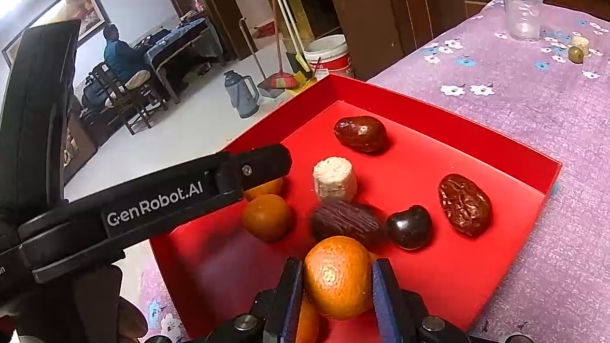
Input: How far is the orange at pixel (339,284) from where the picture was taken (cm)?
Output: about 11.1 centimetres
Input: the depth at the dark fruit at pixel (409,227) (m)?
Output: about 0.167 metres
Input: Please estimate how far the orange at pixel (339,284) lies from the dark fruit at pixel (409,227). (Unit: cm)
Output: about 7.2 centimetres
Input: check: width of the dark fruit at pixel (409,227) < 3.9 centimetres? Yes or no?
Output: yes
